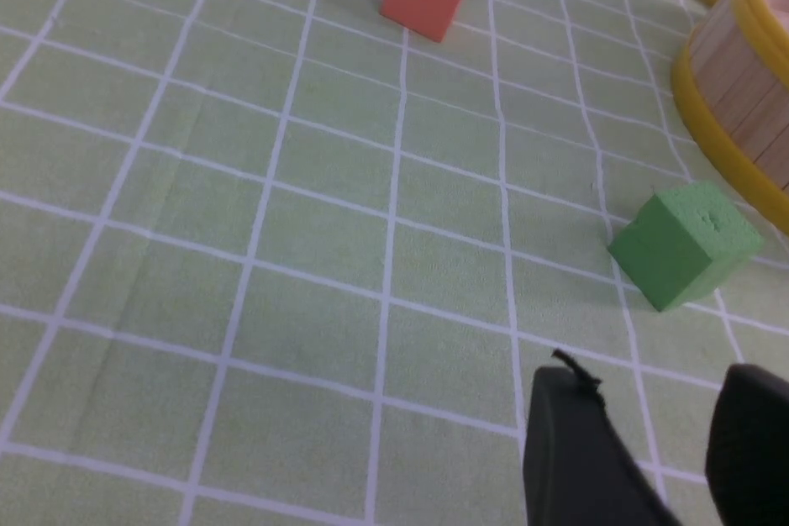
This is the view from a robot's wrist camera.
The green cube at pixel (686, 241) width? Somewhere near 4.9 centimetres.
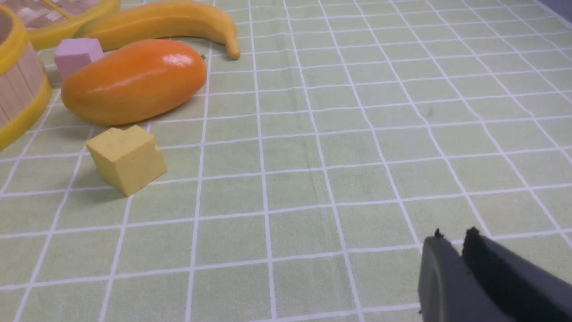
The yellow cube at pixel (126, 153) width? Somewhere near 4.9 centimetres.
